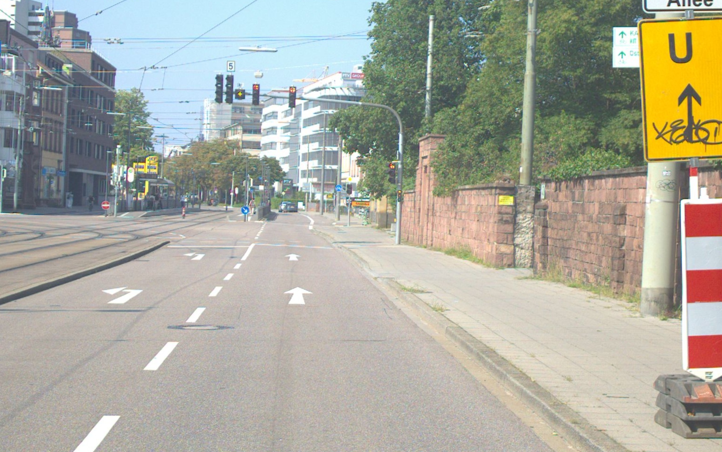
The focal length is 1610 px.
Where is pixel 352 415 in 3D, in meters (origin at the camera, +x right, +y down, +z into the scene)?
(-0.06, 1.33, 11.44)

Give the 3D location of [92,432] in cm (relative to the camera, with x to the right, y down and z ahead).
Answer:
(-176, 134, 1049)

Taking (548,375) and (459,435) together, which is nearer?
(459,435)

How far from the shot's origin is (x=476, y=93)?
2926 inches

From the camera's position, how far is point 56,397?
12.4 m

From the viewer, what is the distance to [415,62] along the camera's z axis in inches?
2888

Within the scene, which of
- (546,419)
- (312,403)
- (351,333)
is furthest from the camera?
(351,333)

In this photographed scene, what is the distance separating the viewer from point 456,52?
2802 inches

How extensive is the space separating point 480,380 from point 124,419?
3.96 metres

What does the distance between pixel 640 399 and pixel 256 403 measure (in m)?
2.89

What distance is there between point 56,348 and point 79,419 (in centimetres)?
543

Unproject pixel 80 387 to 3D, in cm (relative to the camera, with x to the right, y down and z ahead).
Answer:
(-229, 131, 1312)

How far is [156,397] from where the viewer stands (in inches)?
484

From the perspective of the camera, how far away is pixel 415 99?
71738 mm

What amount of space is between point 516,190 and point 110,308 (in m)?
15.8

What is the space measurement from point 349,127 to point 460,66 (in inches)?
275

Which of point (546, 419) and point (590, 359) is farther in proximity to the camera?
point (590, 359)

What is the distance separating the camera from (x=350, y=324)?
20.3m

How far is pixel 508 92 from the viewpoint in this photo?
6055 centimetres

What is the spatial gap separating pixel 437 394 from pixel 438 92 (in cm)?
5885

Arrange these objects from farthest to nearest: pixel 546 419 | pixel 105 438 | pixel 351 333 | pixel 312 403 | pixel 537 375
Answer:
pixel 351 333, pixel 537 375, pixel 312 403, pixel 546 419, pixel 105 438

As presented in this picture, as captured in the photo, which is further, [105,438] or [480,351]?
[480,351]

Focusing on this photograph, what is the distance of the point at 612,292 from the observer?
26.0 metres
